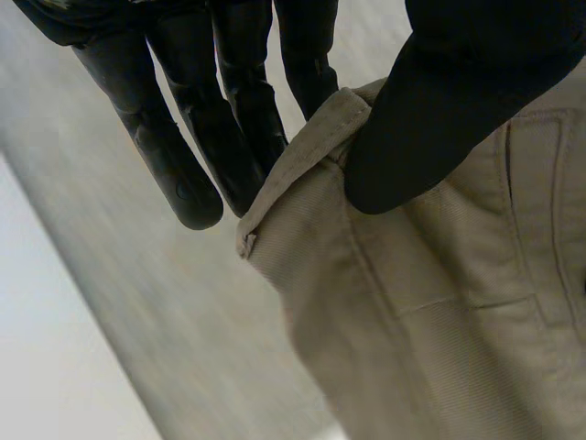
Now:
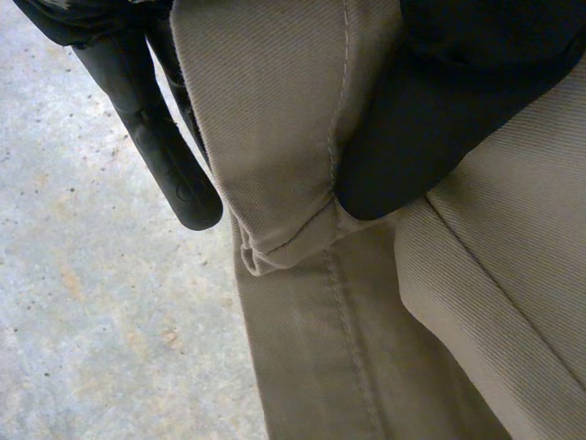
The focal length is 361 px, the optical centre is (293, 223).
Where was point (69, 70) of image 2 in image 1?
out of view
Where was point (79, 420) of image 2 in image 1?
[155, 278]
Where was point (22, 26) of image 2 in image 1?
out of view
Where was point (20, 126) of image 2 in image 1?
out of view
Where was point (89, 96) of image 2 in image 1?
out of view
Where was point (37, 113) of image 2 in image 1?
out of view
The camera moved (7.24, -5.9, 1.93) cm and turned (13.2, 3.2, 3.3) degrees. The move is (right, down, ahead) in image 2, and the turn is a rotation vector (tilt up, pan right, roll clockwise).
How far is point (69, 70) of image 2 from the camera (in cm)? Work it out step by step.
Match in image 1: out of view, so can't triangulate
Depth ~ 73.5 cm
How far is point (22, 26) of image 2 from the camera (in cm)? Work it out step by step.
Match in image 1: out of view, so can't triangulate
Depth ~ 74.9 cm
